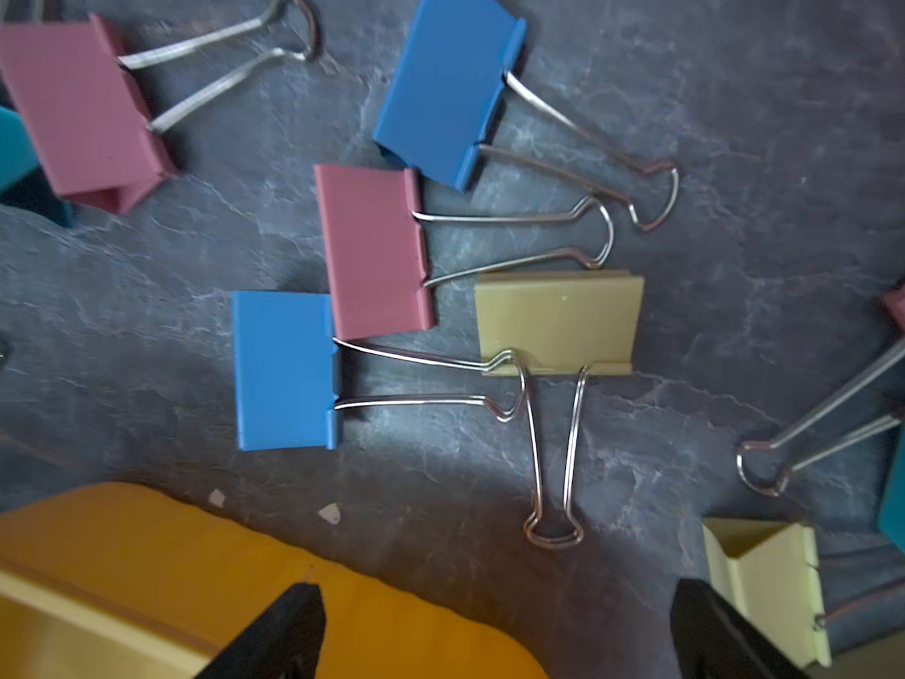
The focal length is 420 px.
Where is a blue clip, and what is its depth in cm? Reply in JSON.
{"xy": [288, 353], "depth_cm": 14.8}
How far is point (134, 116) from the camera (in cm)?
15.0
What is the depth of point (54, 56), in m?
0.144
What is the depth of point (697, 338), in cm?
14.9
